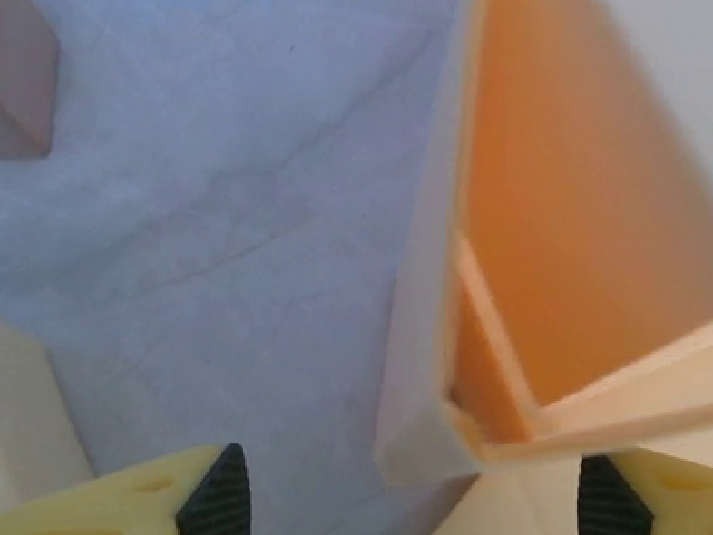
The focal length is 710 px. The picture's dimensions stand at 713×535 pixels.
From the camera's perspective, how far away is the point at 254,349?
0.148 m

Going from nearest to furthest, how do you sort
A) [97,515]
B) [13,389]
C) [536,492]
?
[97,515]
[13,389]
[536,492]

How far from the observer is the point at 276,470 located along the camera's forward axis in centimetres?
14.3

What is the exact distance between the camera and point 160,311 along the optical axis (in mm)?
150

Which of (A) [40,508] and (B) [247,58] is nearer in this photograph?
(A) [40,508]

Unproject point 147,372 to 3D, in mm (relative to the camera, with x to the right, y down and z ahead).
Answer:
(-41, 21, 147)

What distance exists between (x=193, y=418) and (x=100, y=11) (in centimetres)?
9.6

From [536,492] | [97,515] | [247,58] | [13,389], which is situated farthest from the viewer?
[247,58]

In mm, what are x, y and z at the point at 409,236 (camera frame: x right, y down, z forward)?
(11, -7, 149)

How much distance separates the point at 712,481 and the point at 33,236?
13.4 cm

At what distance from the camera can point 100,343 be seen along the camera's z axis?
0.148 m

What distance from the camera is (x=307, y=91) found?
0.163m

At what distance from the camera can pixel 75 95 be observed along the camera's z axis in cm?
16.1

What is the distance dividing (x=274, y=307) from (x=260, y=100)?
1.88 inches

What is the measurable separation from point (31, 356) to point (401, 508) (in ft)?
0.246

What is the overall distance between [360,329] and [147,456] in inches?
1.88

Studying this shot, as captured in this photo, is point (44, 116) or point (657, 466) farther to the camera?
point (44, 116)

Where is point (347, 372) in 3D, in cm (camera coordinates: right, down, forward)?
(-0.2, 2.1, 14.7)

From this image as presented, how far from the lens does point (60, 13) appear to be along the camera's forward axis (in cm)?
16.6

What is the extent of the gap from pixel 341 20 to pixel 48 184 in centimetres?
7.5

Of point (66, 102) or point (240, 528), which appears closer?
point (240, 528)

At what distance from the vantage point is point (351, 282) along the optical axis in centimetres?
15.2

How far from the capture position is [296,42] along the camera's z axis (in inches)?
6.52
